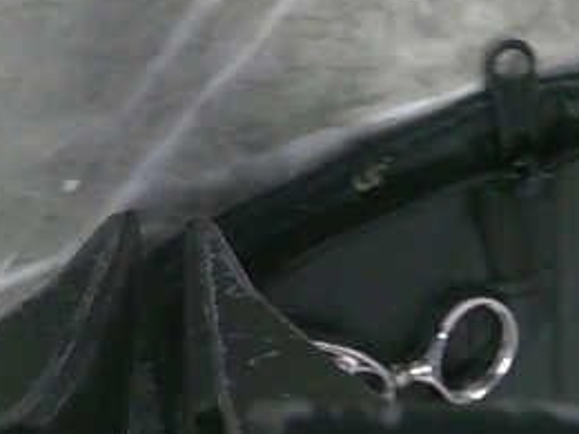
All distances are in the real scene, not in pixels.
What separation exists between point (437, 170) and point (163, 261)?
5.9 centimetres

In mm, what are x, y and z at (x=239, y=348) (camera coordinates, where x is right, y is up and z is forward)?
(-5, -13, 92)

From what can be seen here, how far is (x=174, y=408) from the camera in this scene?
0.19 m

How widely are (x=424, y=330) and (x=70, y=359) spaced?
128mm

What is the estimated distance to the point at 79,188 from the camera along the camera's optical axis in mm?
162

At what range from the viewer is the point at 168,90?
0.517ft

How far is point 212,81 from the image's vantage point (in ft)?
0.53

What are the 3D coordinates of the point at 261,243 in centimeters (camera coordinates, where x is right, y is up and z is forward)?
(-0.6, -0.5, 17.7)

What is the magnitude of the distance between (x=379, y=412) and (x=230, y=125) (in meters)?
0.14

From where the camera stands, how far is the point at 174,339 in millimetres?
186

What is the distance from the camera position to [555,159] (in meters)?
0.19

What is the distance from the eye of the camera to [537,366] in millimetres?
231

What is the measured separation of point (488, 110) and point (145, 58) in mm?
73

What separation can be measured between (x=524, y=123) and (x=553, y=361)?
0.08m

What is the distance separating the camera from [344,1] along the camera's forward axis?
0.16m

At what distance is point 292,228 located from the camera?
0.18 metres

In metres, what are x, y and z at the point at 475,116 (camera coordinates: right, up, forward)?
(0.038, 0.021, 0.183)
